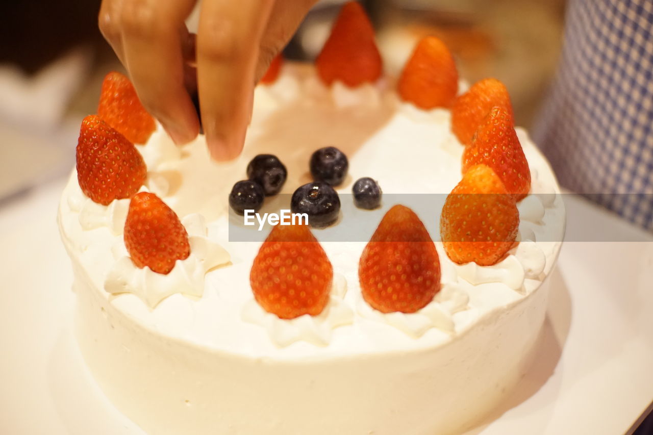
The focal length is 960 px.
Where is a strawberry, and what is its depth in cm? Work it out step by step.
Pixel: (399, 264)
Edges: (396, 311), (403, 206)
Apparent span = sqrt((403 - 396)^2 + (311 - 206)^2) = 105 px
Actual span: about 3.6 cm
Distance from the camera = focal length * actual span / apparent span = 960 * 3.6 / 105 = 32.9 cm
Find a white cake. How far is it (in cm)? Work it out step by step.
Pixel: (337, 349)
Edges: (78, 302), (552, 267)
Apparent span = sqrt((552 - 78)^2 + (302 - 267)^2) = 475 px
Actual span: about 17.4 cm
Distance from the camera = focal length * actual span / apparent span = 960 * 17.4 / 475 = 35.2 cm
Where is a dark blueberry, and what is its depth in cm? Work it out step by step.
Pixel: (317, 203)
Edges: (294, 193), (337, 213)
Apparent span = sqrt((337 - 294)^2 + (213 - 193)^2) = 47 px
Actual span: about 1.8 cm
Distance from the camera = focal length * actual span / apparent span = 960 * 1.8 / 47 = 36.8 cm
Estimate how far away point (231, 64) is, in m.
0.331
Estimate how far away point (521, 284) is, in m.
0.348
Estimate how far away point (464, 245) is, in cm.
34.9
